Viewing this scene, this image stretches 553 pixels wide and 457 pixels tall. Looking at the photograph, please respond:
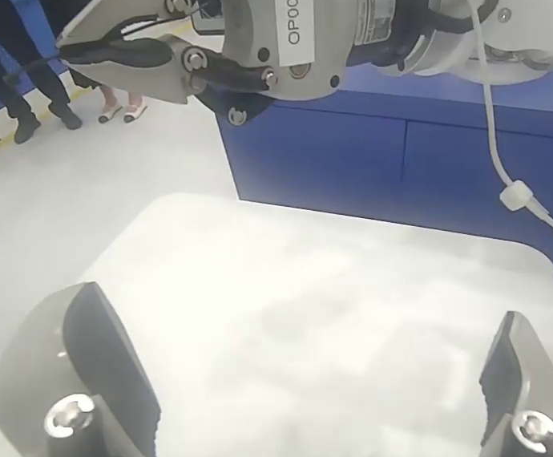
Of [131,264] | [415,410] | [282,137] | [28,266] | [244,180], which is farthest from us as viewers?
[28,266]

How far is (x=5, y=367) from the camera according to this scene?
0.275 ft

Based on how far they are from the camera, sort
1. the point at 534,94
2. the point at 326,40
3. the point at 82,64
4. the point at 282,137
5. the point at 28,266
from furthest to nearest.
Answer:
the point at 28,266, the point at 282,137, the point at 534,94, the point at 326,40, the point at 82,64

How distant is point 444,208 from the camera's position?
1.832 feet

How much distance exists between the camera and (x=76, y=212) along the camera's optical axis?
199.5cm

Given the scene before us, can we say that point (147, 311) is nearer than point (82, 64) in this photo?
No

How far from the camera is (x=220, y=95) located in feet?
0.647

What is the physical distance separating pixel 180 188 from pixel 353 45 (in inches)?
73.63

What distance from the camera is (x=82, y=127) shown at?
2.822 m

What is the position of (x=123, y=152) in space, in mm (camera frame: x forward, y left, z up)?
(2412, 895, 434)

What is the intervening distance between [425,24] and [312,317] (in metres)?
0.309

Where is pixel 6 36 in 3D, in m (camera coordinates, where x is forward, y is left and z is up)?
(2.448, 1.560, 1.101)

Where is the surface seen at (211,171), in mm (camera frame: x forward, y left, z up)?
(2064, 329, 281)

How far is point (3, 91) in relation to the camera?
262.1 cm

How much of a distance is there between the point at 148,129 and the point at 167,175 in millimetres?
630

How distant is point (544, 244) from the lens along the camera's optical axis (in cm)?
51.0

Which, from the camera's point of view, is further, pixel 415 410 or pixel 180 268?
pixel 180 268

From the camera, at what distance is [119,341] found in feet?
0.338

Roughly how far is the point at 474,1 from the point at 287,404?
0.335 m

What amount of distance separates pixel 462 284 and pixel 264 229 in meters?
0.277

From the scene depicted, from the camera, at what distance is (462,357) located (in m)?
0.357

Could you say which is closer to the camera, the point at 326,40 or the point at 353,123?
the point at 326,40

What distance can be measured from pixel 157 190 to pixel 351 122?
162.2cm
